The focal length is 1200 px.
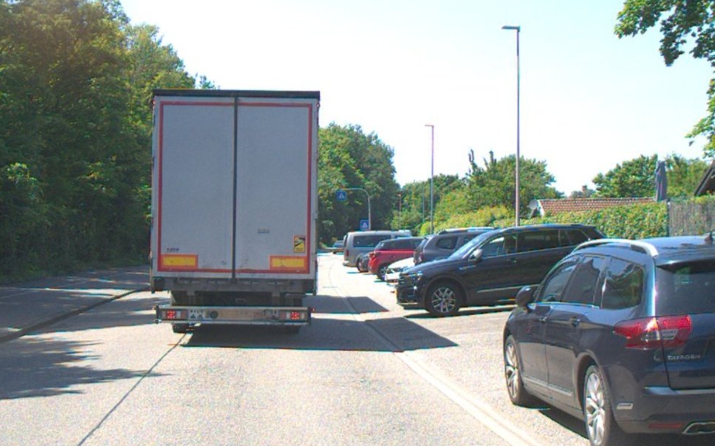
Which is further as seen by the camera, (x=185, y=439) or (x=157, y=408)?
(x=157, y=408)

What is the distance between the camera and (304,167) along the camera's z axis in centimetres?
2011

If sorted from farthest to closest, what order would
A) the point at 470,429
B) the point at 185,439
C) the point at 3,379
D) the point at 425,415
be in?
the point at 3,379, the point at 425,415, the point at 470,429, the point at 185,439

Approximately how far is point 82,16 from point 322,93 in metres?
33.3

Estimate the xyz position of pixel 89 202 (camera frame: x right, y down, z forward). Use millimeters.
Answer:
(-12889, -934, 57152)

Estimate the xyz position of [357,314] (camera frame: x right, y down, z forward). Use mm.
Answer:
(-6, 1938, 26713)

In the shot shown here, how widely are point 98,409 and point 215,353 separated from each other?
5909 millimetres

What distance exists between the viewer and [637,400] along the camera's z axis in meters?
8.16

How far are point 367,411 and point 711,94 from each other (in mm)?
9930

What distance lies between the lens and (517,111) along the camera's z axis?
4221cm

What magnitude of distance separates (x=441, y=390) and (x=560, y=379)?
336 cm

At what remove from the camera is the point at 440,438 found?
972cm

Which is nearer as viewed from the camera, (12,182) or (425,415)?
(425,415)

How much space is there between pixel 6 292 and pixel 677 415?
28.2 m

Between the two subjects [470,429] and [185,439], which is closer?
[185,439]

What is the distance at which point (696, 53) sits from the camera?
20187mm

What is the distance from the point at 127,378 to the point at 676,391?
7.37 metres

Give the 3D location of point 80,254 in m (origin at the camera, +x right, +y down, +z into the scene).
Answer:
(-13.52, 1.46, 58.01)

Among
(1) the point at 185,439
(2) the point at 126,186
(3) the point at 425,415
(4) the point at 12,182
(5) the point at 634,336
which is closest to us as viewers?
(5) the point at 634,336

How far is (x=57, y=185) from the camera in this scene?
5041 cm

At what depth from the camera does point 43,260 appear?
46.9 m

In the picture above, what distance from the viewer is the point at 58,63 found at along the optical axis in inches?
1913

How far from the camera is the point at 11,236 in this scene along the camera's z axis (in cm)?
4340
